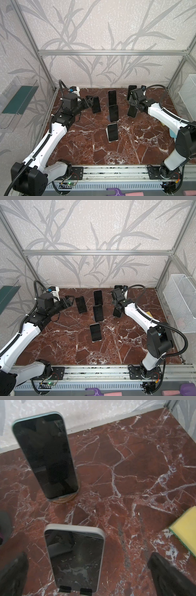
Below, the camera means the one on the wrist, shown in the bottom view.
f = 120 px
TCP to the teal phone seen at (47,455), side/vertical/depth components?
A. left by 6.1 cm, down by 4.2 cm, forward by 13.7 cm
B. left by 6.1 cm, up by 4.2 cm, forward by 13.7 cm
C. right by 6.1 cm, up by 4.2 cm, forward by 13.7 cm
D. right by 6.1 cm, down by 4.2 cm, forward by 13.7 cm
B
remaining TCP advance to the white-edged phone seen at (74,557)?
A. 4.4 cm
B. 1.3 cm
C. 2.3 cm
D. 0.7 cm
A
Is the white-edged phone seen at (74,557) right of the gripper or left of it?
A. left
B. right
A
